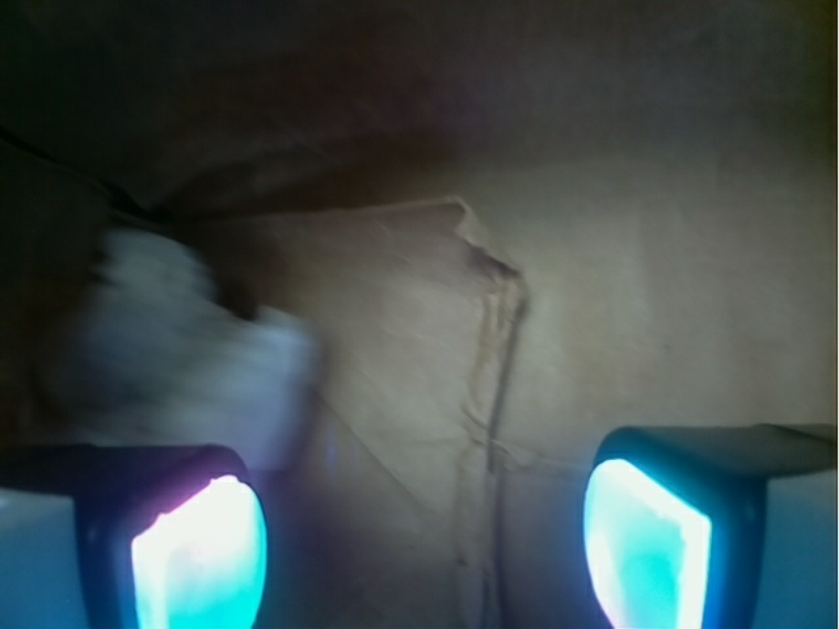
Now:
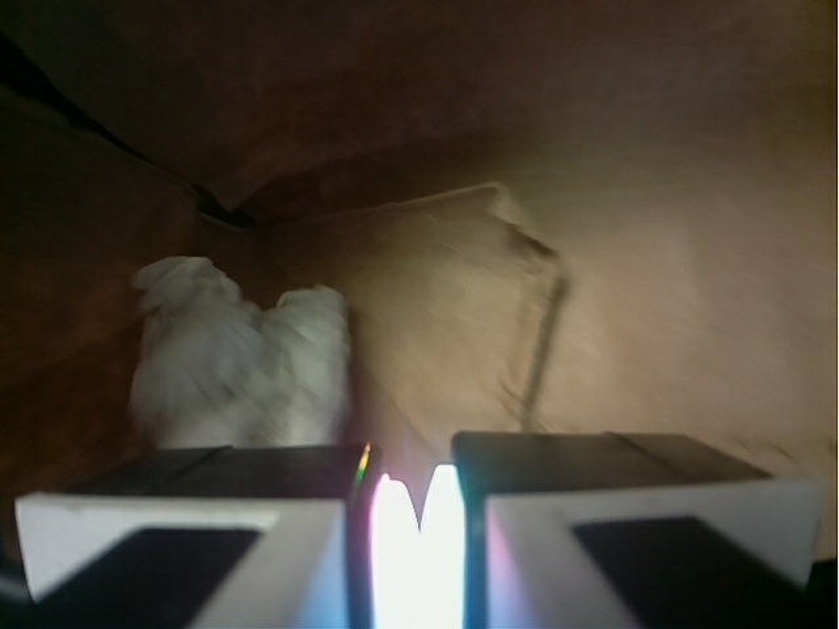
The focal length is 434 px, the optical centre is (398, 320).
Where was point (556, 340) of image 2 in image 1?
[516, 359]
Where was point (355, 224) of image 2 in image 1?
[296, 227]
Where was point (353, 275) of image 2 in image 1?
[295, 286]
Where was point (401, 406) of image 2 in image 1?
[356, 432]
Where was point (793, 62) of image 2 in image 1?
[758, 81]
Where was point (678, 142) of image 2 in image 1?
[638, 155]
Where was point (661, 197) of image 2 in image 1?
[619, 212]
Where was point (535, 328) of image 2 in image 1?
[496, 347]
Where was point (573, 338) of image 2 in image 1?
[533, 357]
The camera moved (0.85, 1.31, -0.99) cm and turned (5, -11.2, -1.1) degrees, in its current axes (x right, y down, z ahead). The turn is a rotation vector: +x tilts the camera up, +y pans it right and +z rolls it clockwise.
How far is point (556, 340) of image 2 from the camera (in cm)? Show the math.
Same point in image 1: (516, 359)
Lens distortion: small
Corrected for the turn = (516, 359) rotated by (-5, 11.2, 1.1) degrees = (615, 406)
Parallax in y = 406 − 340 = 66 px
Pixels from centre = 406 − 320 = 86 px
Depth = (focal length × move down − pixels from centre × move ahead) / parallax = (434 × 1.31 − 86 × (-0.99)) / 66 = (568.54 − (-85.14)) / 66 = 653.68 / 66 = 9.9 cm
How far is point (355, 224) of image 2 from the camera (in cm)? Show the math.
Same point in image 1: (296, 227)
Lens distortion: small
Corrected for the turn = (296, 227) rotated by (-5, 11.2, 1.1) degrees = (385, 267)
Parallax in y = 267 − 224 = 43 px
Pixels from centre = 267 − 320 = -53 px
Depth = (focal length × move down − pixels from centre × move ahead) / parallax = (434 × 1.31 − (-53) × (-0.99)) / 43 = (568.54 − 52.47) / 43 = 516.07 / 43 = 12.0 cm
